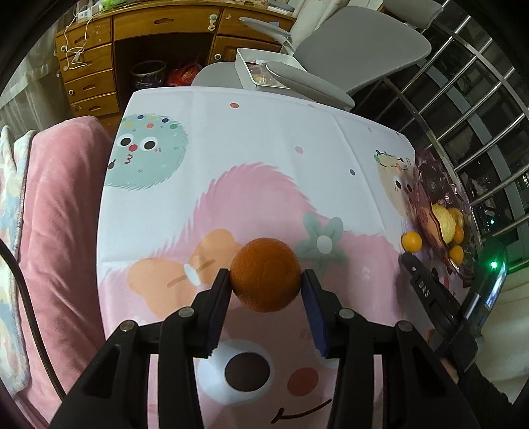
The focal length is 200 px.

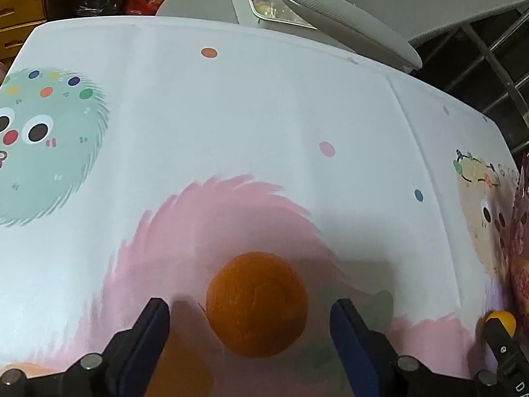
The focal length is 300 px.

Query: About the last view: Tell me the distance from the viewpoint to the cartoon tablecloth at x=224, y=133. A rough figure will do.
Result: 17 centimetres or so.
